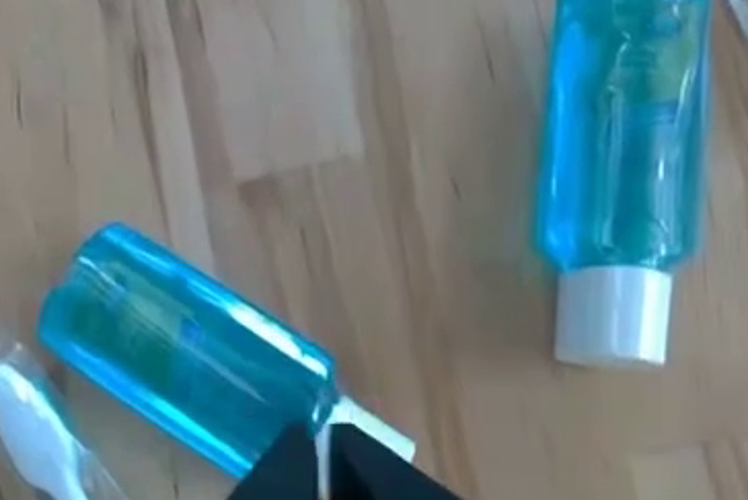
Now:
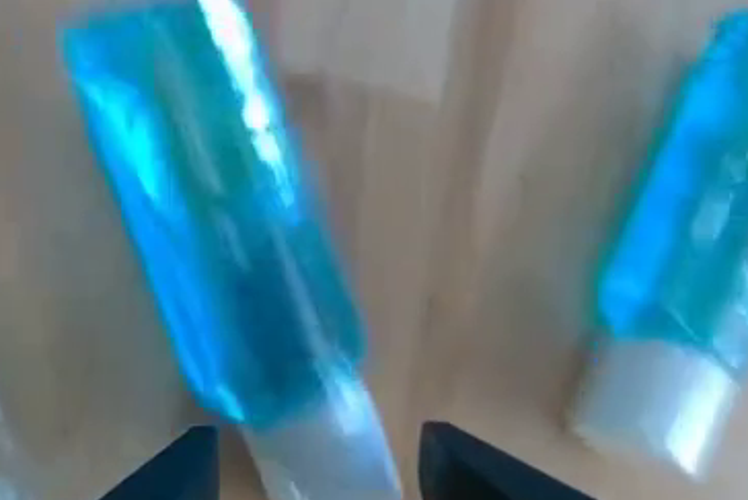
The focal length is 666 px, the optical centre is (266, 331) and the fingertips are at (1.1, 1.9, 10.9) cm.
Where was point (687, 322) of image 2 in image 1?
[613, 242]
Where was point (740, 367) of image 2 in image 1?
[667, 262]
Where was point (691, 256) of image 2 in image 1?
[601, 189]
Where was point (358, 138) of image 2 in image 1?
[313, 205]
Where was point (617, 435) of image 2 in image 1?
[590, 351]
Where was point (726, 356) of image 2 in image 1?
[652, 259]
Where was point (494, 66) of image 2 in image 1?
[395, 106]
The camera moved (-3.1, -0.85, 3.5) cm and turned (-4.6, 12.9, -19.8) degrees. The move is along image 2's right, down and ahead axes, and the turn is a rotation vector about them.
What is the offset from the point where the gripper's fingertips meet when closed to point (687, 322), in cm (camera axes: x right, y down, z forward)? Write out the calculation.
Same point in image 1: (613, 242)
Lens distortion: small
With the camera's turn undone = (613, 242) rotated by (4.6, -12.9, 19.8) degrees = (461, 287)
Shift in x = 461 - 687 = -226 px
Pixels from centre = 461 - 266 = 195 px
Depth = (focal length × move right - pixels from centre × move ahead) / shift = (666 × (-3.1) - 195 × 3.5) / (-226) = (-2064.6 - 682.5) / (-226) = -2747.1 / (-226) = 12.2 cm
Right of the camera = (x - centre x) × depth / focal length = (687 - 266) × 12.2 / 666 = 7.7 cm
Down from the camera = (y - centre y) × depth / focal length = (322 - 331) × 12.2 / 666 = -0.2 cm
Offset = (right, down, depth) - fingertips = (7.7, -0.2, 12.2) - (1.1, 1.9, 10.9) = (6.6, -2.1, 1.3) cm
Would closing now pinch that exact spot? no
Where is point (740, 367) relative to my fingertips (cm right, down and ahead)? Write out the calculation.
Same point in image 1: (667, 262)
Lens distortion: small
With the camera's turn undone = (667, 262) rotated by (4.6, -12.9, 19.8) degrees = (496, 321)
Shift in x = 496 - 740 = -244 px
Pixels from centre = 496 - 266 = 230 px
Depth = (focal length × move right - pixels from centre × move ahead) / shift = (666 × (-3.1) - 230 × 3.5) / (-244) = (-2064.6 - 805) / (-244) = -2869.6 / (-244) = 11.8 cm
Right of the camera ≈ 8.6 cm
Down from the camera ≈ 0.6 cm
Offset = (right, down, depth) - fingertips = (8.6, 0.6, 11.8) - (1.1, 1.9, 10.9) = (7.5, -1.3, 0.9) cm
Would closing now pinch that exact spot? no
